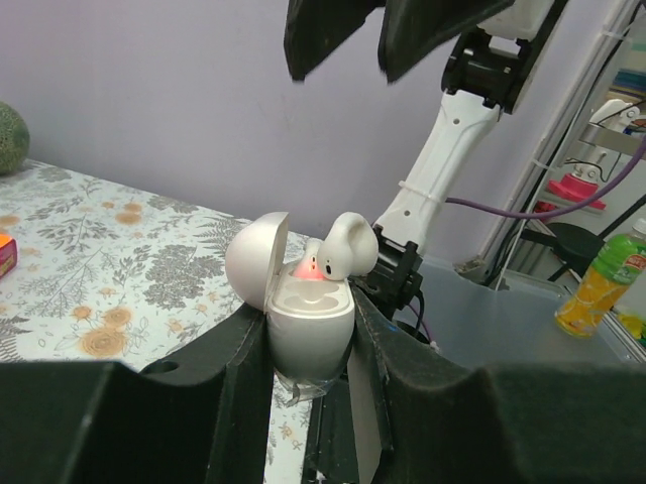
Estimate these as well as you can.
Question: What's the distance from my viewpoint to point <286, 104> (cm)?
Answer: 69 cm

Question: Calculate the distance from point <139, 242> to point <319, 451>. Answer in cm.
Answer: 40 cm

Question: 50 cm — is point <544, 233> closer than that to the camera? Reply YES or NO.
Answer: NO

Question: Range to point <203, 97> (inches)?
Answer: 28 in

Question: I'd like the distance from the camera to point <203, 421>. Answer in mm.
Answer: 61 mm

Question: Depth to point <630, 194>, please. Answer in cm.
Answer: 175 cm

